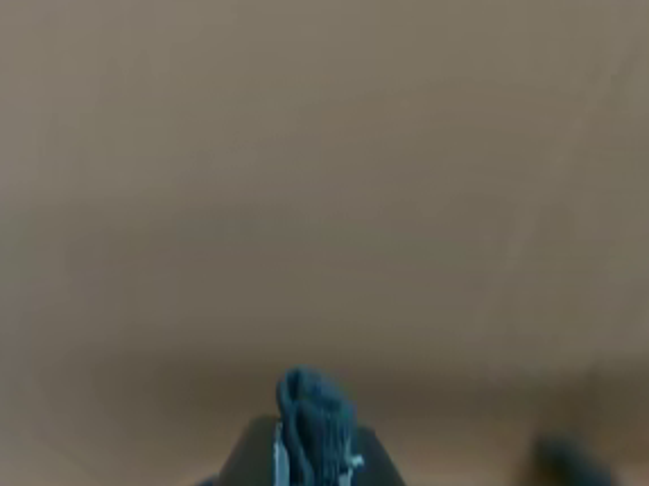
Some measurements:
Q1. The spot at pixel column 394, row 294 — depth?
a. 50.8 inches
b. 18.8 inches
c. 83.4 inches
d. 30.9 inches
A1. b

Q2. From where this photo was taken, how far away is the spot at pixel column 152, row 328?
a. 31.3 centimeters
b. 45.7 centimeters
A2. b

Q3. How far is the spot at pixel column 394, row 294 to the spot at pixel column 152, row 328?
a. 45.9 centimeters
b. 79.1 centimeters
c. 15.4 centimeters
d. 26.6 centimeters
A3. c

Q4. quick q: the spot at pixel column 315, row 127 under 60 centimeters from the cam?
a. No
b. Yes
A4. b

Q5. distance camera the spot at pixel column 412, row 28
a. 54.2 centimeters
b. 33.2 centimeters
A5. b

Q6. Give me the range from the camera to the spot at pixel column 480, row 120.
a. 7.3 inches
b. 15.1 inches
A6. b

